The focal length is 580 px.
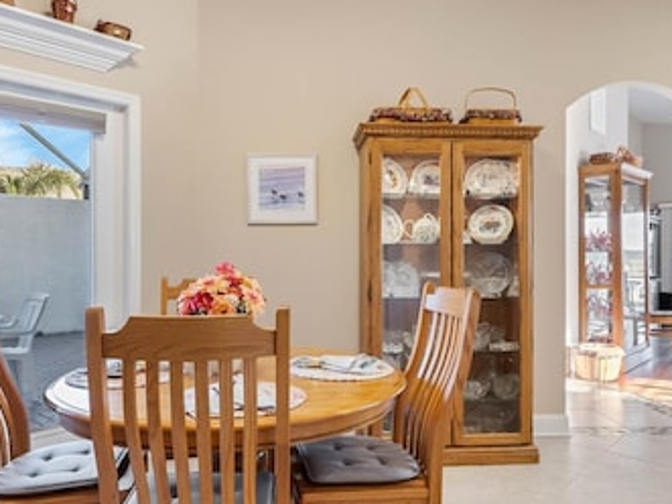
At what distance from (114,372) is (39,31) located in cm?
176

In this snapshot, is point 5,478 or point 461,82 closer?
point 5,478

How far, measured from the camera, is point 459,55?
3669 millimetres

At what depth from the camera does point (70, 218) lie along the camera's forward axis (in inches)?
122

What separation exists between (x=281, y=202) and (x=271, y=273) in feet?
1.42

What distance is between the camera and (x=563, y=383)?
368cm

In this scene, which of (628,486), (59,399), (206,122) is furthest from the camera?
(206,122)

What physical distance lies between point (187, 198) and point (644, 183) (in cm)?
519

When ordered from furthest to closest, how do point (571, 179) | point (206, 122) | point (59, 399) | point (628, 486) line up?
point (571, 179)
point (206, 122)
point (628, 486)
point (59, 399)

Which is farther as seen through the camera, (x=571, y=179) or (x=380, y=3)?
(x=571, y=179)

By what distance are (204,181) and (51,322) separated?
1131 mm

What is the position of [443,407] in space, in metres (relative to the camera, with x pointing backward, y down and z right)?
(-1.84, 0.49, 0.34)

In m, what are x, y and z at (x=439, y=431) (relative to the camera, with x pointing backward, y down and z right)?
(-1.85, 0.57, 0.33)

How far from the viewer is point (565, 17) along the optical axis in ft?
12.2

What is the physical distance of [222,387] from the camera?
132 centimetres

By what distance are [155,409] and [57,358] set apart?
2022mm

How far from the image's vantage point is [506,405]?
11.0 feet

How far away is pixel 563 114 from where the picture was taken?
3.70 m

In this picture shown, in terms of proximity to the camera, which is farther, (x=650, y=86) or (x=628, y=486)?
(x=650, y=86)

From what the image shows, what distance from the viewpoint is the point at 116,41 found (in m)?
3.03

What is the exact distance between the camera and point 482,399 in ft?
11.1

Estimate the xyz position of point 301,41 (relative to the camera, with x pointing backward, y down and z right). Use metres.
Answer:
(-3.56, -1.27, -0.21)

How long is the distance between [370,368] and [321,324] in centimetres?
140
